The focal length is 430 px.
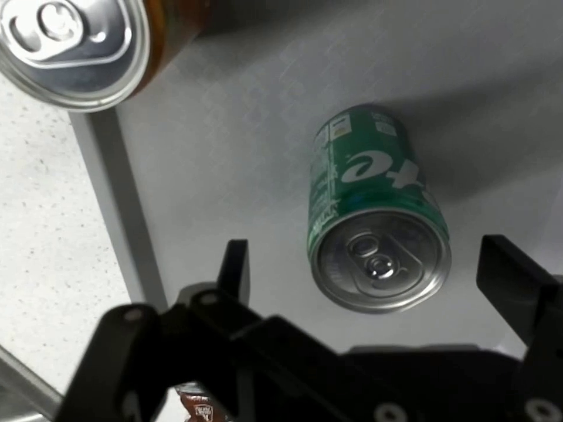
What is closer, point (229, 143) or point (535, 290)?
point (535, 290)

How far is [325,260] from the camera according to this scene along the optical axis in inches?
6.71

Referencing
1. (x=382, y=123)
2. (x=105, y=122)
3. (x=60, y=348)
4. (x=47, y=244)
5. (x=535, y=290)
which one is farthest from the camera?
(x=60, y=348)

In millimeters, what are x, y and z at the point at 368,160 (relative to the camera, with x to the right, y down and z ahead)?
(37, -21, 181)

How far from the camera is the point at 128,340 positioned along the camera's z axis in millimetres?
96

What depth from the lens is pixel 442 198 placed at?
272 millimetres

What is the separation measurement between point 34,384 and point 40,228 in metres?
0.20

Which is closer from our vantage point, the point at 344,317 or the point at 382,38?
the point at 382,38

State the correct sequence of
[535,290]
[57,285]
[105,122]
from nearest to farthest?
1. [535,290]
2. [105,122]
3. [57,285]

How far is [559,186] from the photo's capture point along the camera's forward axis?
263 mm

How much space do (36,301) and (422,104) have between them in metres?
0.33

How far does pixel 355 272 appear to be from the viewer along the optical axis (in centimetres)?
17.0

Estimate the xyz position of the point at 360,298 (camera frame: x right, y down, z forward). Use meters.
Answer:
(0.033, 0.036, 0.177)

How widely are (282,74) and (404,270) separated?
12.7cm

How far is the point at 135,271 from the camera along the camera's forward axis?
300 millimetres

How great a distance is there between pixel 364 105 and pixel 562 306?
161 mm

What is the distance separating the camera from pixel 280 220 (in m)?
0.29

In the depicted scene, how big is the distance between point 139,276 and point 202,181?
88mm

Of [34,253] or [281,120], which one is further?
[34,253]

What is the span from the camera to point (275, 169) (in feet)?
0.87

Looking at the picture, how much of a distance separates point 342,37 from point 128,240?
0.19 meters

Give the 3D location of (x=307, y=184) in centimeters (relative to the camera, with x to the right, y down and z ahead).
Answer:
(1.7, -1.7, 27.1)

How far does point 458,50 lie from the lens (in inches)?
8.71
